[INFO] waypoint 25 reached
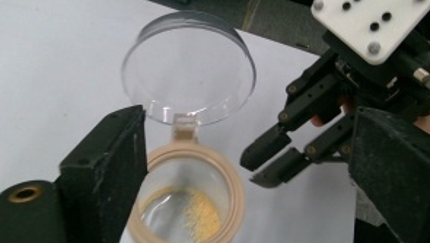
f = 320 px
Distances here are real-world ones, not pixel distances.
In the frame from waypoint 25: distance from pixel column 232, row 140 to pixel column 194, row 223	3.8 inches
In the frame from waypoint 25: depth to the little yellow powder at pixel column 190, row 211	11.6 inches
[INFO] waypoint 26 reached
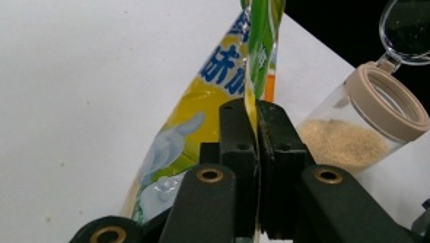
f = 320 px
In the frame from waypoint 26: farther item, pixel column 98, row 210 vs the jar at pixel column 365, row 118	the jar at pixel column 365, row 118
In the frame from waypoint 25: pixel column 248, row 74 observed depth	7.3 inches
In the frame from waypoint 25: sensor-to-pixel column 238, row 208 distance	8.1 inches
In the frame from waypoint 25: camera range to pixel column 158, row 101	8.0 inches
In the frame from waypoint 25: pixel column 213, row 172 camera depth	9.0 inches
